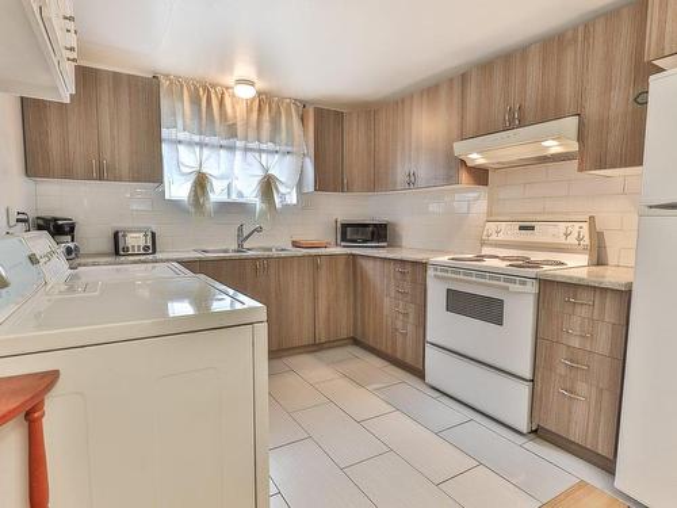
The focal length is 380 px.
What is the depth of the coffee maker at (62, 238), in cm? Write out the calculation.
Endpoints: (36, 217), (78, 257)
True span ≈ 37.9 cm
Span in the image = sqrt((78 - 36)^2 + (257 - 217)^2) = 58 px
Depth = focal length * true span / span in the image = 380 * 37.9 / 58 = 248.3 cm
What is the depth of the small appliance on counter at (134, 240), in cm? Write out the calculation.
Endpoints: (113, 242), (156, 241)
True span ≈ 31.4 cm
Span in the image = sqrt((156 - 113)^2 + (242 - 241)^2) = 43 px
Depth = focal length * true span / span in the image = 380 * 31.4 / 43 = 277.5 cm
